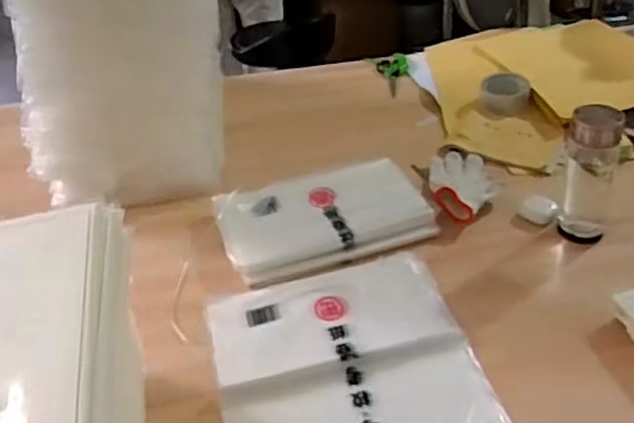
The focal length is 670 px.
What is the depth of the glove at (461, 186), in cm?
104.6
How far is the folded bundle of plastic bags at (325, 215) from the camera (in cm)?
98.9
